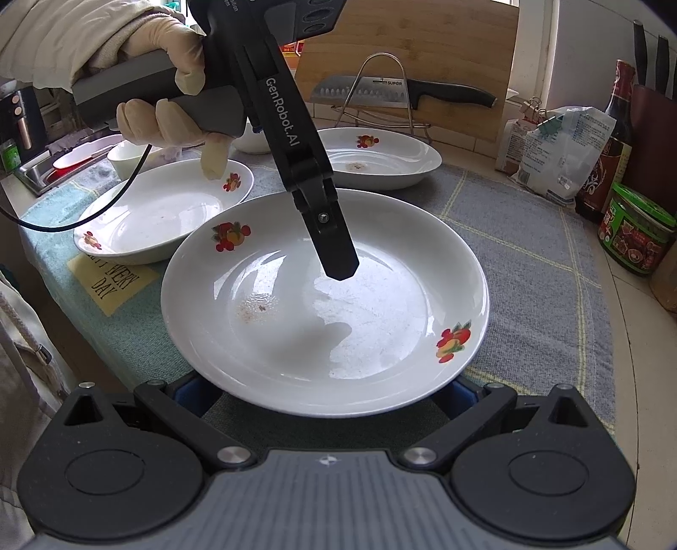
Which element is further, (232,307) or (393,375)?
(232,307)

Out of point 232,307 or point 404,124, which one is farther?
point 404,124

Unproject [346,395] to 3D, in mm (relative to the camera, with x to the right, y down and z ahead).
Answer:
(3, 48, 119)

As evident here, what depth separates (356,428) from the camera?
0.13 m

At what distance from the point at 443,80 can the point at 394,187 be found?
23.0 centimetres

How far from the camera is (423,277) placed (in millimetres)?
177

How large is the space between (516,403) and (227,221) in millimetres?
179

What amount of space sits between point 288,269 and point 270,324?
0.04m

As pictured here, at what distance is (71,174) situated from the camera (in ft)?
1.38

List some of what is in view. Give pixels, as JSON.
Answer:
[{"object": "wire rack", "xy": [402, 90]}]

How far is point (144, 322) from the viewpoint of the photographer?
6.88 inches

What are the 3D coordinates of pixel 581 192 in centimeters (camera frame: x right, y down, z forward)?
(33.7, -11.9, 33.0)

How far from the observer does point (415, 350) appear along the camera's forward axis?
0.460ft

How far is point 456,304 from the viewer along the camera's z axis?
0.484 ft

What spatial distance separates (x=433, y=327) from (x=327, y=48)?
50.5 centimetres

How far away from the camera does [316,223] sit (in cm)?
13.7

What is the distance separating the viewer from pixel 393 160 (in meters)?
0.38

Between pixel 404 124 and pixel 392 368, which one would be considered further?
pixel 404 124
